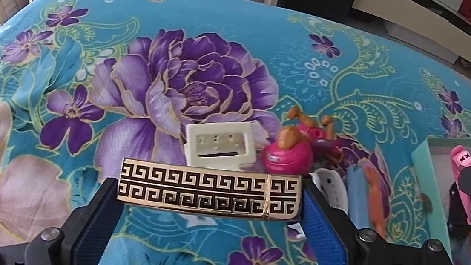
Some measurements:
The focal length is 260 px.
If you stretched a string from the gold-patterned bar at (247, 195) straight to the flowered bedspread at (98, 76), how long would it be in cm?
21.1 cm
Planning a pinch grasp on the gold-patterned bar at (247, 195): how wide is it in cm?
1.9 cm
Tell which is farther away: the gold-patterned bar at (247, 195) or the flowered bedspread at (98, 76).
The flowered bedspread
